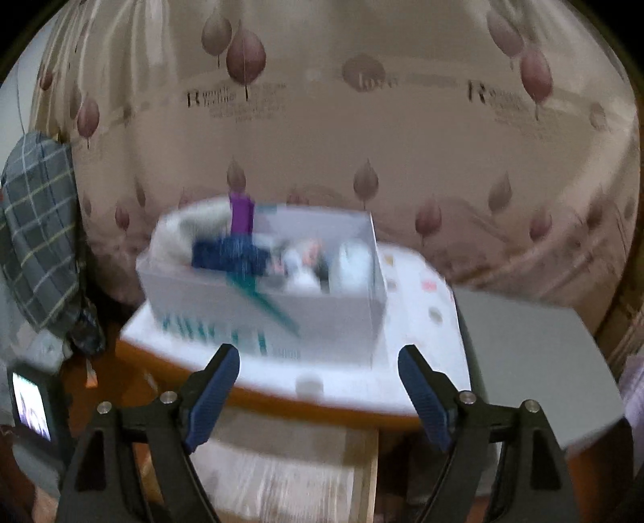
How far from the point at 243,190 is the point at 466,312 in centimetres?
55.3

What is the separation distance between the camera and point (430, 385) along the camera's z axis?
0.078 metres

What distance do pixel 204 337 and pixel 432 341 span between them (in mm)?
308

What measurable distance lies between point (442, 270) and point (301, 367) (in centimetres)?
45.7

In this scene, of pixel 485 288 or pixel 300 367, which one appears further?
pixel 485 288

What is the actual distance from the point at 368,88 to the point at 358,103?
3.7 cm

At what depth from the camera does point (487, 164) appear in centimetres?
36.5

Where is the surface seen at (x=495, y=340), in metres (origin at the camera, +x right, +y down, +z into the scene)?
(0.323, 0.114, 0.356)

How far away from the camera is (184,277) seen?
9.16 inches

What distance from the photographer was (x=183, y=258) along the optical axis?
25.3 centimetres

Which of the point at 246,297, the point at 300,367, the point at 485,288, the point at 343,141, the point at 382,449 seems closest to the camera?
the point at 246,297

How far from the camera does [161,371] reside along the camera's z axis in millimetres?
259

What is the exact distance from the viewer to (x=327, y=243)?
1.433ft

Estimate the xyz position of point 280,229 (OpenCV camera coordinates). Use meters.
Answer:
(-0.066, -0.086, 0.434)

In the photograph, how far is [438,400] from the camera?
0.070 metres

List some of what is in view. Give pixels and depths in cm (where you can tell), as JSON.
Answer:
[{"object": "box", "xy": [322, 322], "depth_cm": 24.2}, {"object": "dark blue garment", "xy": [229, 253], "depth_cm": 26.9}, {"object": "drawer", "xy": [366, 462], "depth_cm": 32.5}, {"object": "grey flat lid", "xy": [531, 362]}]

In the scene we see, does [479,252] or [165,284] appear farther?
[479,252]

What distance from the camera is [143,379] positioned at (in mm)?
690
